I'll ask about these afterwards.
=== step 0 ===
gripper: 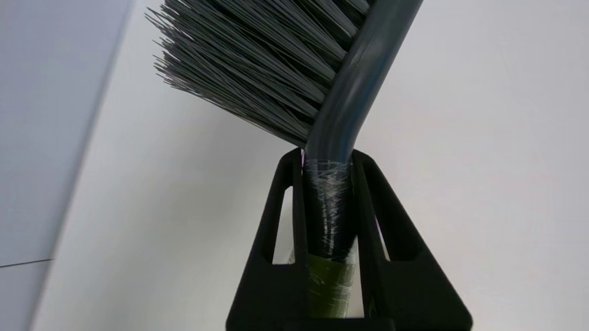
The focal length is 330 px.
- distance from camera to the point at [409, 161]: 31.8 cm
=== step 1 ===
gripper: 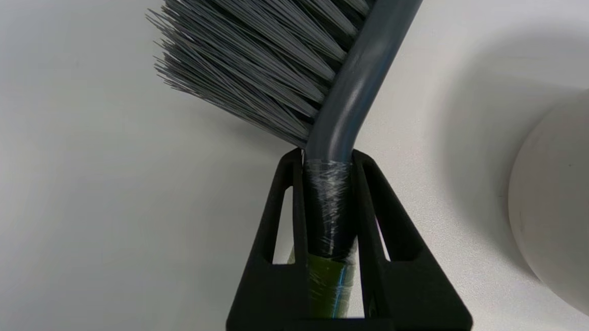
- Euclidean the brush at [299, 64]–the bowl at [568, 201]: 10.7 cm
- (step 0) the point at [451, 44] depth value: 33.3 cm
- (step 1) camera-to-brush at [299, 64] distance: 11.1 cm
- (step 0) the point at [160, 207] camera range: 35.7 cm
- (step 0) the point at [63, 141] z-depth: 35.1 cm
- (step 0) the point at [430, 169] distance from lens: 31.2 cm
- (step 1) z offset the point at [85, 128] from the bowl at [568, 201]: 4.7 cm
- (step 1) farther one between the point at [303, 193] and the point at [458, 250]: the point at [458, 250]
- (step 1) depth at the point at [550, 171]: 12.4 cm
